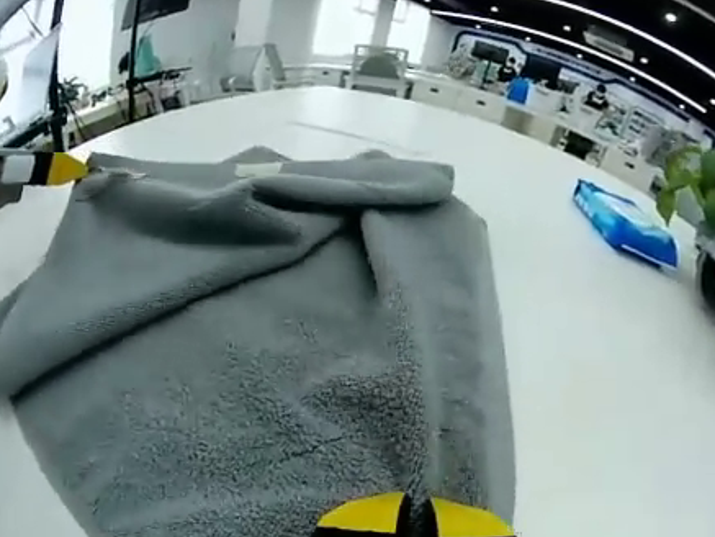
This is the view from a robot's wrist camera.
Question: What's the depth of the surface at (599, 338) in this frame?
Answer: 0.191 m

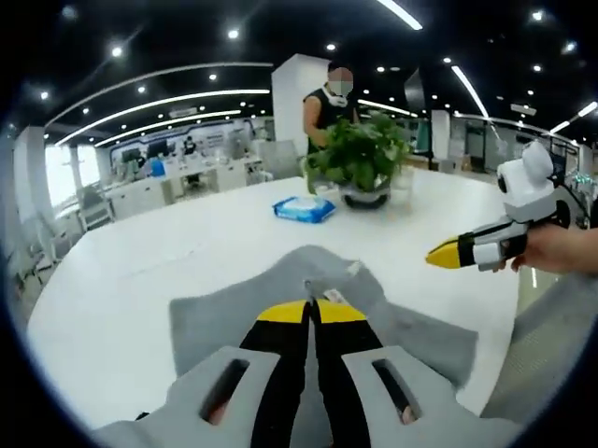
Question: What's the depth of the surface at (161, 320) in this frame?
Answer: 0.222 m

